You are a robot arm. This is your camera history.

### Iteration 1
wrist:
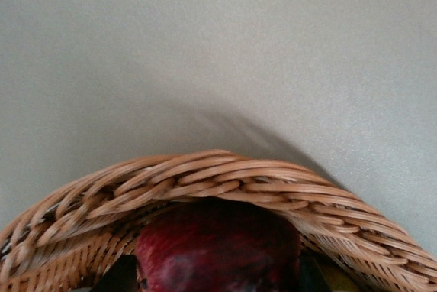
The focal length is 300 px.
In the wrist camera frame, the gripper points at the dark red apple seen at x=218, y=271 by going up.

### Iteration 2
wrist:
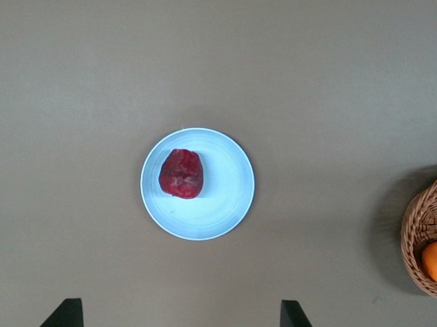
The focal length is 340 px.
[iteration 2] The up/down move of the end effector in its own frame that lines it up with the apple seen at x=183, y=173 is 6.1 centimeters up.
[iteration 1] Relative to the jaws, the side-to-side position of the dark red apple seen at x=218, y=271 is 0.3 centimeters to the right.
